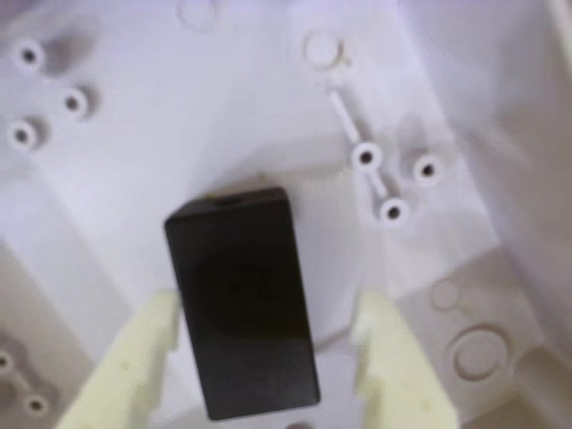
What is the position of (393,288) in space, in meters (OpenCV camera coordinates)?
(0.019, 0.015, 0.137)

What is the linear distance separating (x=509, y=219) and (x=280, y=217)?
37 mm

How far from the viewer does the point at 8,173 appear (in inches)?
5.12

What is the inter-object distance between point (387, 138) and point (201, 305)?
0.133ft

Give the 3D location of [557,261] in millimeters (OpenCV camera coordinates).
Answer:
(40, 8, 113)

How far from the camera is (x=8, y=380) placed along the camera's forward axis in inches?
5.79

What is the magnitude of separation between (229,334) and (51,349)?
4.3 centimetres

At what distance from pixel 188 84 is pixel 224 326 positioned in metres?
0.039

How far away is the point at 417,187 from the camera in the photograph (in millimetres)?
129

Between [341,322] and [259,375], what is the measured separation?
0.022 meters

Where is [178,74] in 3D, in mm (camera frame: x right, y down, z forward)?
(-17, -21, 122)

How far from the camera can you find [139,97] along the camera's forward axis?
0.123 m

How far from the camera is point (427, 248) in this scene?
0.437 ft

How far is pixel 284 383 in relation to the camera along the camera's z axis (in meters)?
0.127

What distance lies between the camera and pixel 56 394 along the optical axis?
15.1 centimetres

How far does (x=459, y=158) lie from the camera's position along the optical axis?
0.126m

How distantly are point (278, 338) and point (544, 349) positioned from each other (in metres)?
0.051

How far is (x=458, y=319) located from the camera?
0.139 m
